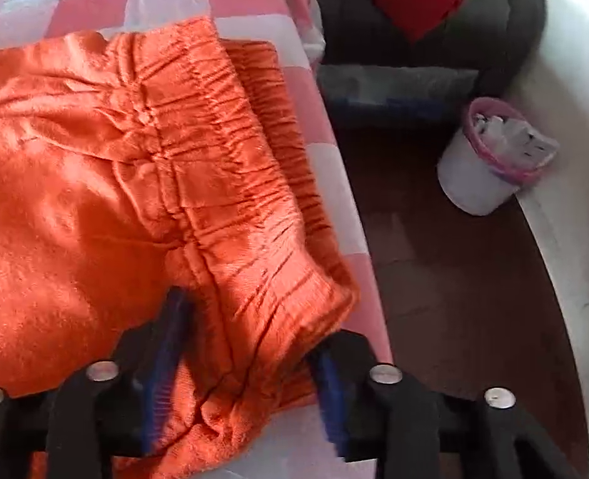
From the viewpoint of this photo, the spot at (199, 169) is 13.8 centimeters away.
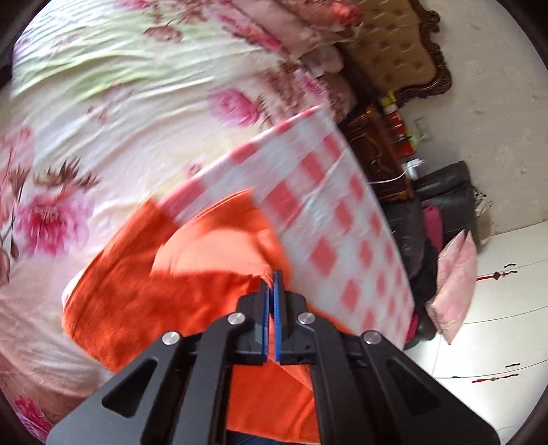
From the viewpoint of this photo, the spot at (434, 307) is 82.1 centimeters away.
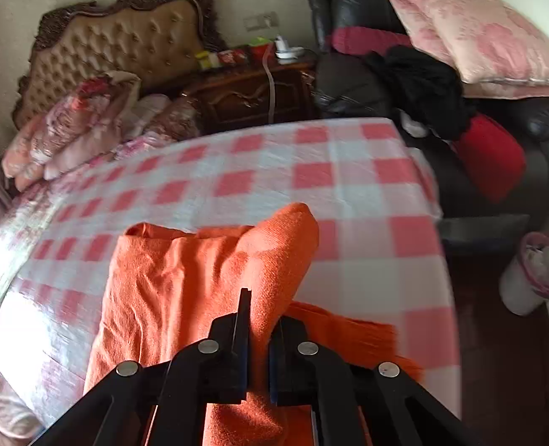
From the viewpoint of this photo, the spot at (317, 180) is 33.6 centimeters away.
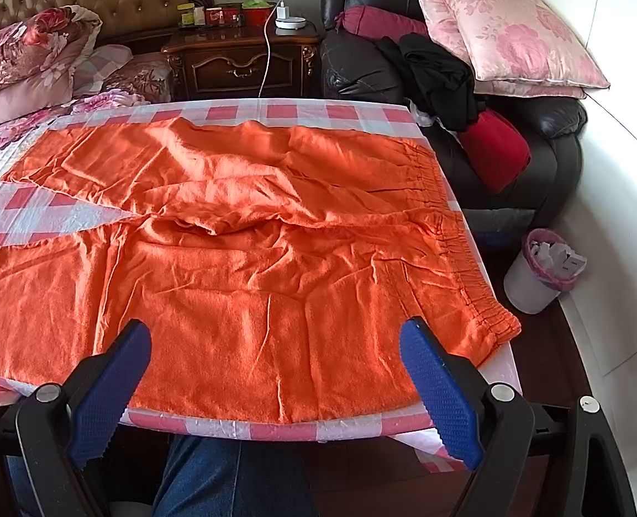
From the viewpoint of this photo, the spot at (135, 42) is 114.5 centimeters away.
